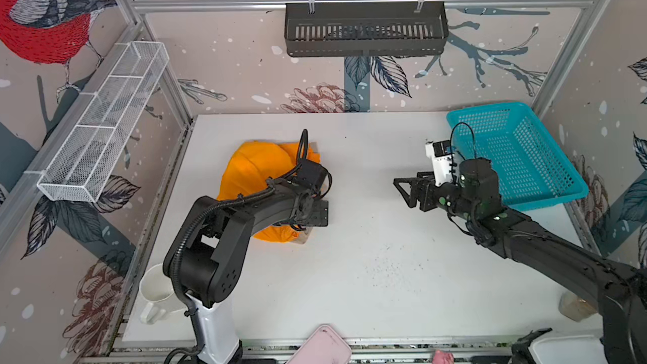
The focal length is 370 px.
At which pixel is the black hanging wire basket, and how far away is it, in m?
(419, 27), 0.952 m
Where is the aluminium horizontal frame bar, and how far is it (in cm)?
(143, 1), 93.8 cm
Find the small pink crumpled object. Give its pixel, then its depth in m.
(446, 362), 0.729 m
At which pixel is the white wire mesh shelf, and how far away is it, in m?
(78, 171), 0.704 m
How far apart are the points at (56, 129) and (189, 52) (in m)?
0.47
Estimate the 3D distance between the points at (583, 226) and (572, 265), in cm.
62.5
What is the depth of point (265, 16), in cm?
100.5
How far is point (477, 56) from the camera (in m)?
1.11
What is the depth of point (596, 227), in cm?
97.8
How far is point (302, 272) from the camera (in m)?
0.89
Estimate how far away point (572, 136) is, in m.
1.09
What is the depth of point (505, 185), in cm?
105.2
